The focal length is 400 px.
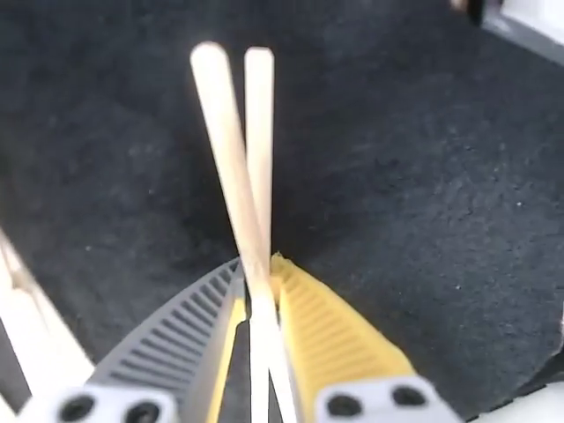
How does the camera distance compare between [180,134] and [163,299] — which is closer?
[180,134]

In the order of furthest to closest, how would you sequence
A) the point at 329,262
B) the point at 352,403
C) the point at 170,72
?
the point at 329,262, the point at 170,72, the point at 352,403

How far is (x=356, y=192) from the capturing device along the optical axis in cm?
11.8

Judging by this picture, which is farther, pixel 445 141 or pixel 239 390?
pixel 239 390

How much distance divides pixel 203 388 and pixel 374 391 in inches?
1.40

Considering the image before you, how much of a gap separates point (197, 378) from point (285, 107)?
6.8cm

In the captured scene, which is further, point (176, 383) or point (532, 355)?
point (532, 355)

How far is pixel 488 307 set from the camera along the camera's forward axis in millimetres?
145

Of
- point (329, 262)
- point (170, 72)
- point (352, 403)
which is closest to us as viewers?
point (352, 403)

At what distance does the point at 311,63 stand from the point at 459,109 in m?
0.042

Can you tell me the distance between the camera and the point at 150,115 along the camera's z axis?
10.4 centimetres

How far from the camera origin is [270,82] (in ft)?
0.333

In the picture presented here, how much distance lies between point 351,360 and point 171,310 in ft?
0.152

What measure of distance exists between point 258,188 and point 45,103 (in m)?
0.058

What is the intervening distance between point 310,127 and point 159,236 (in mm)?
55

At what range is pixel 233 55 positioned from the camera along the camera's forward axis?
0.322 feet

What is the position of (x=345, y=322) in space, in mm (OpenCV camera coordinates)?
(18, 29, 101)

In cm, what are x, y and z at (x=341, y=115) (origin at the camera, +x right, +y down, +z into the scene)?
(1.8, -2.4, 10.7)

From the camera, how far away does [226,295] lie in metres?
0.111

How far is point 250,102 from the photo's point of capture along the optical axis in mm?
102

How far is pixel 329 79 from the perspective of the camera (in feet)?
0.334

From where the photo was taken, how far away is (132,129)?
0.105 meters

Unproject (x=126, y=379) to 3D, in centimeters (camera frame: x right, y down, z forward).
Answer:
(-3.0, 3.5, 8.2)
